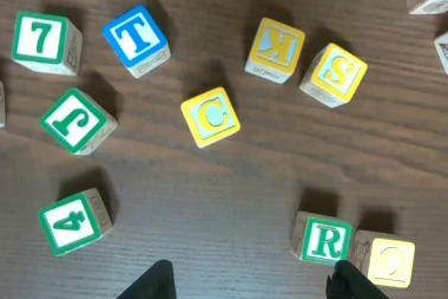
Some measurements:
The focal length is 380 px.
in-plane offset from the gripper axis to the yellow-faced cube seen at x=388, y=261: 9.2 centimetres right, then 10.5 centimetres down
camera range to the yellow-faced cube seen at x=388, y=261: 25.0 centimetres
